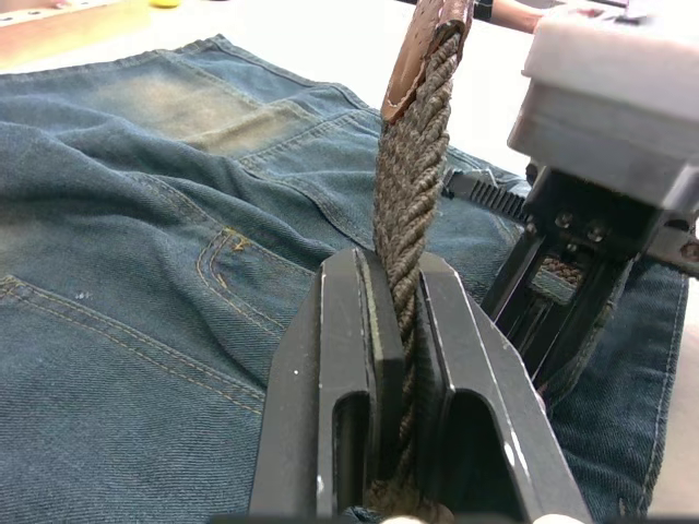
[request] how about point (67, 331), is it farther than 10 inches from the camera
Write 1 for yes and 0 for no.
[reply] 0
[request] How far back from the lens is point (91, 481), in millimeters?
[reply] Approximately 161 millimeters.
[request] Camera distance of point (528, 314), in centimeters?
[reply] Approximately 15.6 centimeters.
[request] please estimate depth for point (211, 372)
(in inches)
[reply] Approximately 7.9 inches.
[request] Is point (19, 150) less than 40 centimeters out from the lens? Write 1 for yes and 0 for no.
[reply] 1
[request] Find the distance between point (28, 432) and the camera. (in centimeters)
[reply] Approximately 17.2 centimeters.
